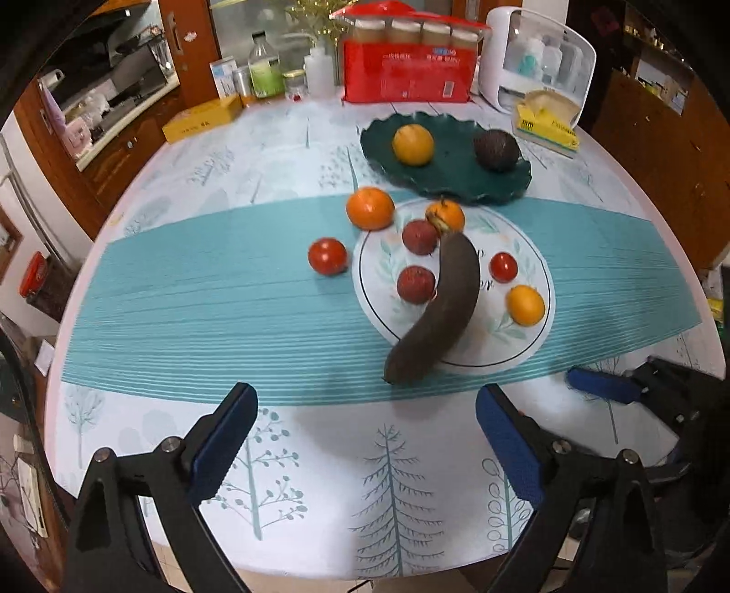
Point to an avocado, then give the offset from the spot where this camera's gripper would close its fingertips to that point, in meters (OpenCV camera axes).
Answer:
[495,149], offset (0.168, -0.237, 0.155)

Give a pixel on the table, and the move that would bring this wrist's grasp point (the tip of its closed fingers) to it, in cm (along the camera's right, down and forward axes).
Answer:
[320, 456], offset (-3.0, 6.6, 4.1)

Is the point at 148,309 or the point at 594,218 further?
the point at 594,218

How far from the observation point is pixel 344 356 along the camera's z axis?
0.682 feet

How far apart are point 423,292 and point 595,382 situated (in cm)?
14.6

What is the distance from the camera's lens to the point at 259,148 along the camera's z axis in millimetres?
376

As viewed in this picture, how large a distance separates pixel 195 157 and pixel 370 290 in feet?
1.42

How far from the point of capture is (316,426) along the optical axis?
183 mm

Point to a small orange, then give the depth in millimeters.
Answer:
[447,215], 240 millimeters

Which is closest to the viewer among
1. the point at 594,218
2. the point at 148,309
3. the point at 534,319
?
the point at 534,319

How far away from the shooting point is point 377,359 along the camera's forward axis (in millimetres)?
206

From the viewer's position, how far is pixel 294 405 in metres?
0.19

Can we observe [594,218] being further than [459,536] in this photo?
Yes

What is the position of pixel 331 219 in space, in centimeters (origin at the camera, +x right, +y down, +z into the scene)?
(-3.3, -9.3, 27.9)

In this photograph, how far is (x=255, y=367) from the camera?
204 millimetres

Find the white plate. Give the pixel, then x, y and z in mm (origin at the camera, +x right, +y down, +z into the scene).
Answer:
[497, 351], at (108, 34, 205)

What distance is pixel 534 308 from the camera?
196 mm

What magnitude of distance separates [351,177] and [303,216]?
0.281 feet

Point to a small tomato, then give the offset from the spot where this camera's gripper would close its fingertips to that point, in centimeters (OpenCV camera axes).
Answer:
(503, 267), offset (12.3, -7.1, 9.2)

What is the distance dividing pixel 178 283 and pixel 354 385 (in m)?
0.21

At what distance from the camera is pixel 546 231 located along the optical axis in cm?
27.2

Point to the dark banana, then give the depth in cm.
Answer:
(440,315), 18.7 cm

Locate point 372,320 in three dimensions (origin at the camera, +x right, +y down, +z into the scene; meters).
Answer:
(0.007, 0.009, 0.222)
